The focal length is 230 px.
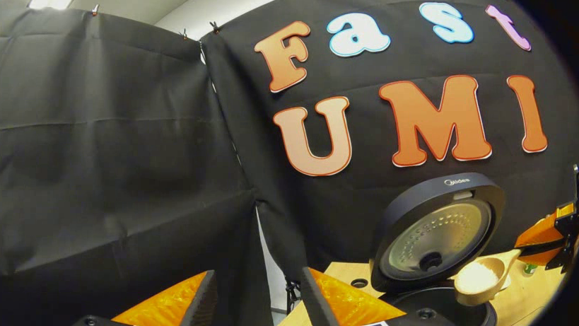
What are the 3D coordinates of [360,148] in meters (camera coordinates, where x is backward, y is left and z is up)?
(-0.800, -0.261, 0.060)

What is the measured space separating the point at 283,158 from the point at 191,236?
556mm

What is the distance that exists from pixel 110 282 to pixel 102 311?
0.391 ft

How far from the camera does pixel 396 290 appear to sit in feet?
1.106

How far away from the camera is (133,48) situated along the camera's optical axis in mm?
628

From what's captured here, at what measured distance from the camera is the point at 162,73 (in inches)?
30.00

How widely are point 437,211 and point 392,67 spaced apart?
2.115 feet

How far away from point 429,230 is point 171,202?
0.718 m

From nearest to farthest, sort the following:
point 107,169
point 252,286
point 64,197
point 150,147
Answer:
point 64,197
point 107,169
point 150,147
point 252,286

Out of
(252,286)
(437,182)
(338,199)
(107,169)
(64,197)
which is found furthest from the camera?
(252,286)

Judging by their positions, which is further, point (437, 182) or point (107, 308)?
point (107, 308)

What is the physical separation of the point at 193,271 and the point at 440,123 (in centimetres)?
103.6

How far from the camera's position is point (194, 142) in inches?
33.34

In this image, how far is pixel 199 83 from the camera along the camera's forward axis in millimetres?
976

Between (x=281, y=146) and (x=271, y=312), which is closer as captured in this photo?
(x=281, y=146)

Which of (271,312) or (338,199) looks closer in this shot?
(338,199)

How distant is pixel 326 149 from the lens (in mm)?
885

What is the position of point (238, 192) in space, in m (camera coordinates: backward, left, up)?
(-1.006, 0.232, -0.155)

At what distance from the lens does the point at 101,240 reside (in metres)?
0.401

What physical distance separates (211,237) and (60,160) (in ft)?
2.059

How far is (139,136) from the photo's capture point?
607 mm

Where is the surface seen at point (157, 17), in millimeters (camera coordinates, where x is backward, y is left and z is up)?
(-1418, 1139, 1603)

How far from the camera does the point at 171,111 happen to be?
0.767 metres
